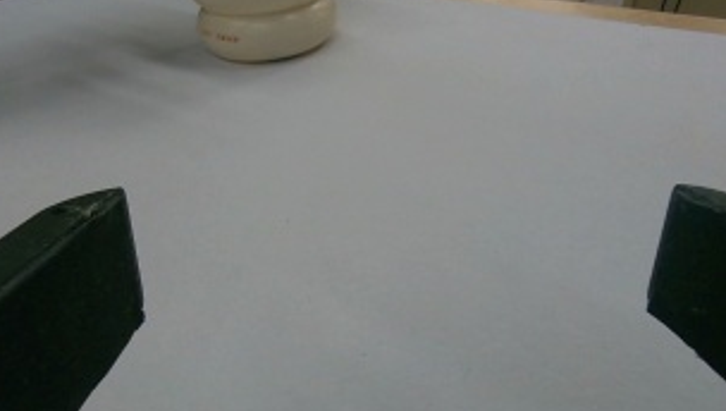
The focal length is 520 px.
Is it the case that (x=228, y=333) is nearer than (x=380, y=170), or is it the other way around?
(x=228, y=333)

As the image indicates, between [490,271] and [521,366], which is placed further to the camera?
[490,271]

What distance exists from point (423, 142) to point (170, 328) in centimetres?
15.3

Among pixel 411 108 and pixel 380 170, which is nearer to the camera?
pixel 380 170

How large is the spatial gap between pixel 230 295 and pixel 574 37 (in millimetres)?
307

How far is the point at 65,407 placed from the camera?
69 mm

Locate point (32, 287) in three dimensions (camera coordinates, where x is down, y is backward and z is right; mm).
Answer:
(10, -63, -41)

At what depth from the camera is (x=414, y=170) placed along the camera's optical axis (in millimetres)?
249

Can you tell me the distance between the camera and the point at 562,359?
160 mm

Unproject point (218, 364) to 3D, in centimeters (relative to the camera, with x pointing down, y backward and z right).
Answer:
(5.1, -16.6, -4.7)

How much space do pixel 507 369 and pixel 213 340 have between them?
3.79 inches

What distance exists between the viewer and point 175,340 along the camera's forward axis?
175 millimetres

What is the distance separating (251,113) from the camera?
1.006ft

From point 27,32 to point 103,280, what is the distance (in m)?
0.491

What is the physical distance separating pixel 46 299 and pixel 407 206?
0.172 meters

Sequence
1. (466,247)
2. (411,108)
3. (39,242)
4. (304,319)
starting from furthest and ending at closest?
(411,108), (466,247), (304,319), (39,242)

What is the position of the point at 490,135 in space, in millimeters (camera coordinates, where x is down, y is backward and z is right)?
(-36, -270, 66)

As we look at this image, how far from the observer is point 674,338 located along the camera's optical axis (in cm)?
16.3

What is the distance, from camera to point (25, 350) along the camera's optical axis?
0.200 feet

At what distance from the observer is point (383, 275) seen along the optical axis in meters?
0.194

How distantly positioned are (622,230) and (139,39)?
0.391m

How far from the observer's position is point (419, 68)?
1.129 feet

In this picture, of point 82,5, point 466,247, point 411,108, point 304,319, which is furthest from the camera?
point 82,5
